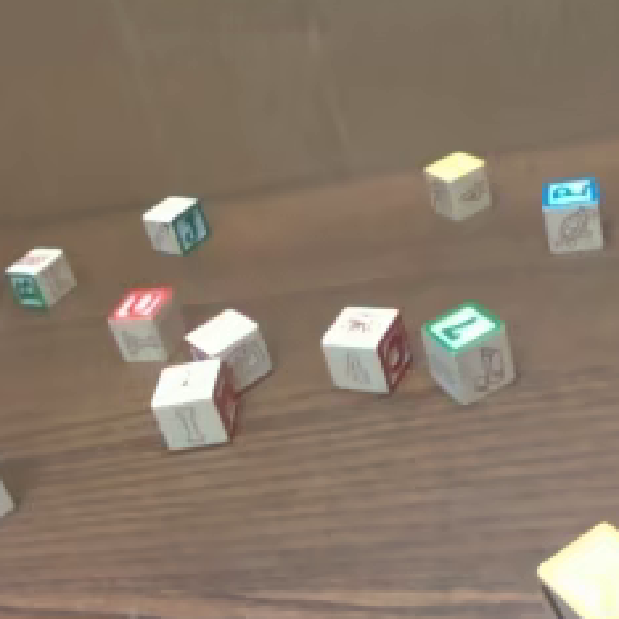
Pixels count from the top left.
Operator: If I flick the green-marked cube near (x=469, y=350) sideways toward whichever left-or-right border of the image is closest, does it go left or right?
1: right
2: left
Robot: 1
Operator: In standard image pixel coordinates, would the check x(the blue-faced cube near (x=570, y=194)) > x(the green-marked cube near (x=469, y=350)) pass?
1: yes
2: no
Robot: 1
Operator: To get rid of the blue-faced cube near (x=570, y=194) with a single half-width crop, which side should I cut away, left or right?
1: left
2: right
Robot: 2
